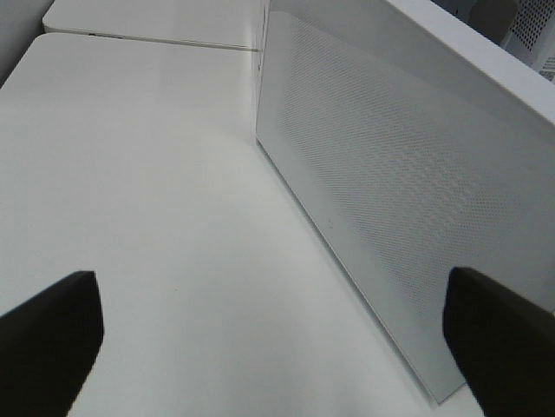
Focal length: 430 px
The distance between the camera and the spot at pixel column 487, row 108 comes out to twenty-three centimetres.
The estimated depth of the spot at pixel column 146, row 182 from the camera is forty-seven centimetres.
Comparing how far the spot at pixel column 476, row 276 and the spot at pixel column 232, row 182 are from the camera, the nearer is the spot at pixel column 476, row 276.
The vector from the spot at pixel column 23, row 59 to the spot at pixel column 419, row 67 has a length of fifty-seven centimetres.
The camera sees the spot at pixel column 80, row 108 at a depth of fifty-five centimetres.
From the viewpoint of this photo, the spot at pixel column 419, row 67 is twenty-six centimetres away.
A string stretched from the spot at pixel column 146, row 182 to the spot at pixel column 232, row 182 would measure nine centimetres.
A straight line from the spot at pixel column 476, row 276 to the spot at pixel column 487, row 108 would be fifteen centimetres long.
